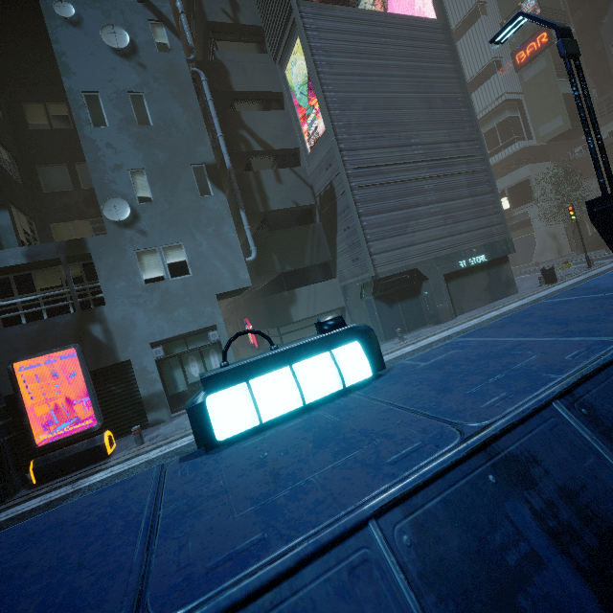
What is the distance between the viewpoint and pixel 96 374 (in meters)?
10.4

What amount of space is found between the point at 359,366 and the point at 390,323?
12611mm

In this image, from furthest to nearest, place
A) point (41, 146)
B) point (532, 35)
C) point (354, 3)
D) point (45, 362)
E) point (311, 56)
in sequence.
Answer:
point (354, 3)
point (532, 35)
point (41, 146)
point (311, 56)
point (45, 362)

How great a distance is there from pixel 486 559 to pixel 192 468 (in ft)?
4.30

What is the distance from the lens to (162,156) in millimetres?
11859

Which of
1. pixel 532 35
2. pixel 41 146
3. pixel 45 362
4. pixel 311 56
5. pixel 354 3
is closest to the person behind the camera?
pixel 45 362

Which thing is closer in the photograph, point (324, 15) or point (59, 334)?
point (59, 334)

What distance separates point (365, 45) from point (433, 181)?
7.00 metres

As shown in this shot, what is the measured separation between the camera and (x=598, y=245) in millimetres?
27766

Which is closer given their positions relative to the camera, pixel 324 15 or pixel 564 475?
pixel 564 475

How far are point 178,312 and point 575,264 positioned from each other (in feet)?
87.8

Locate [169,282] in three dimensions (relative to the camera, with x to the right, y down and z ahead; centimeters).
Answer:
(-515, -92, 1148)

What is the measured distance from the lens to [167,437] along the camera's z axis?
907 cm

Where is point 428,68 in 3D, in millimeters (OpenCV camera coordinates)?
(6241, -12164, 15664)

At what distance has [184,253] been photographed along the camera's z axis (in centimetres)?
1187

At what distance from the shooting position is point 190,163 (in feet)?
40.1

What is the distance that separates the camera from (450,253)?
14.9m

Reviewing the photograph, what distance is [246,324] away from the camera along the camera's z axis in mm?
19875

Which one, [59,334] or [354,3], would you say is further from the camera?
[354,3]

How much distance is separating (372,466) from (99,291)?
13137 mm

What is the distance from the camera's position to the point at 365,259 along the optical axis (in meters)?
13.0

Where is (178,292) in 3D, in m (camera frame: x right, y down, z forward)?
(-4.83, -0.52, 11.57)

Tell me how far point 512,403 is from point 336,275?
48.3 feet
